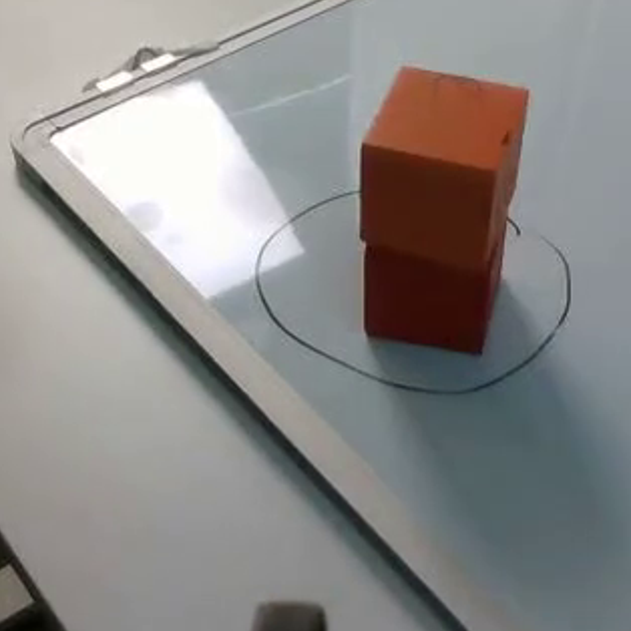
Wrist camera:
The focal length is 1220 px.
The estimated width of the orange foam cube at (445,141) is 58mm.
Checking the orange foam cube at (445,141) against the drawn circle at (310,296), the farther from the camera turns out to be the drawn circle.
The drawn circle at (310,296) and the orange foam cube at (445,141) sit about 114mm from each other.
